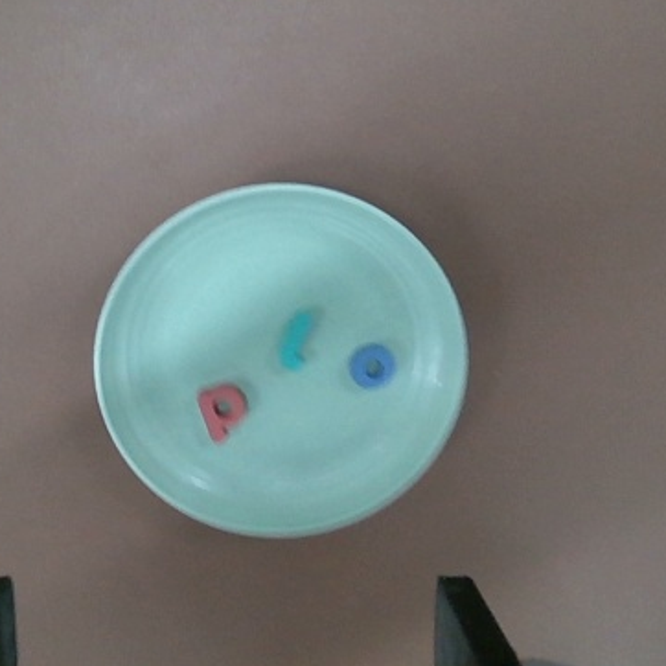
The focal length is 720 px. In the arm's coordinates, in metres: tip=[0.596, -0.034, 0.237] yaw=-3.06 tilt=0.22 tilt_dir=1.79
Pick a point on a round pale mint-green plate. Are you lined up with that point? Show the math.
Round pale mint-green plate: at (203, 304)
Where the gripper would land: (238, 307)
Offset right in the image ≈ -0.019 m
Offset up in the image ≈ 0.003 m
Image right, in the arm's axes = (cos(yaw), sin(yaw)) = (cos(-3.06), sin(-3.06)) = (-0.997, -0.082)
Image up, in the arm's axes = (-sin(yaw), cos(yaw)) = (0.082, -0.997)
Move = offset right * image right + offset up * image up = -0.019 * (-0.997, -0.082) + 0.003 * (0.082, -0.997) = (0.019, -0.001) m
Target = tip + move = (0.596, -0.034) + (0.019, -0.001) = (0.615, -0.035) m
Length of the move = sqrt(0.019^2 + (-0.001)^2) = 0.019 m
Lined up (within 0.02 m)? 0.019 < 0.02, so yes
